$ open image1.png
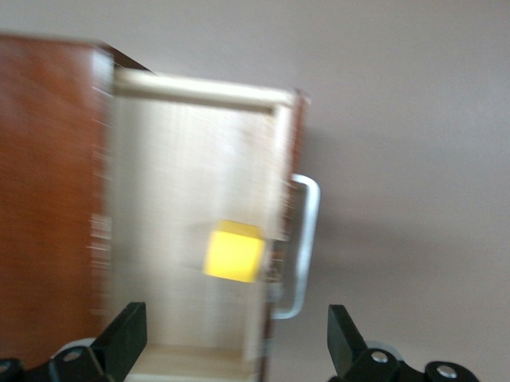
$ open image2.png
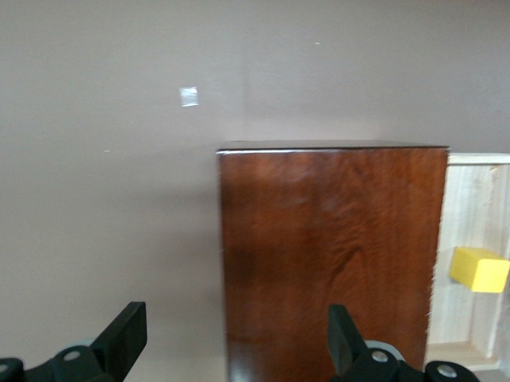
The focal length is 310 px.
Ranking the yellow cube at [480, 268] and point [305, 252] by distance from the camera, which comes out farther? The yellow cube at [480, 268].
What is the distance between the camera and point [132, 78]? About 49.5 centimetres.
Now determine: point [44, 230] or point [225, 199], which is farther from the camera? Point [44, 230].
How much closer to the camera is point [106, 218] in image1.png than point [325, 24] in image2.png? 22.7 centimetres.
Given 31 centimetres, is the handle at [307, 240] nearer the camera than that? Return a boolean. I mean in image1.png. False
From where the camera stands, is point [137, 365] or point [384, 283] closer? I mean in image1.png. Point [137, 365].
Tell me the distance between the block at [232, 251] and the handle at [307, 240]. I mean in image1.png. About 19.4 centimetres.
